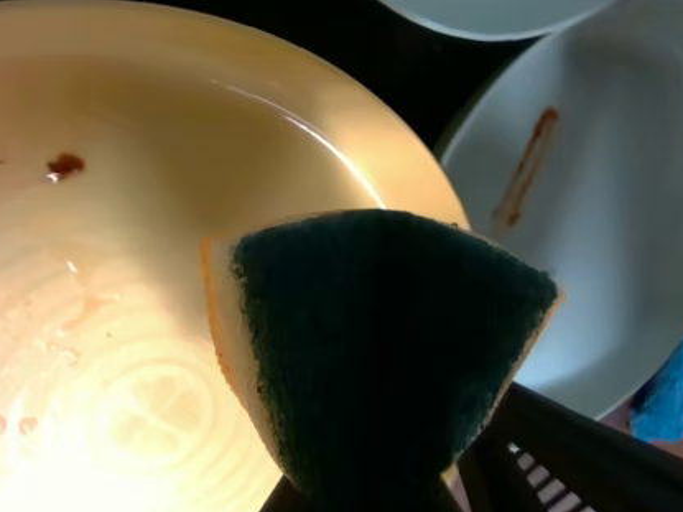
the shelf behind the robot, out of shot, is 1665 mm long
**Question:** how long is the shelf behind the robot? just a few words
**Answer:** 1665 mm long

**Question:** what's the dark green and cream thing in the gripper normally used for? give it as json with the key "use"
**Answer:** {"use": "scrubbing dishes"}

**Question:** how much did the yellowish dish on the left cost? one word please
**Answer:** unknown

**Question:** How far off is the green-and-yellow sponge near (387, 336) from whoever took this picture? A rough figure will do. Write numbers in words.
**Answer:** sixty-eight millimetres

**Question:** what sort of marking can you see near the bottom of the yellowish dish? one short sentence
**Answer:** it has faint concentric rings.

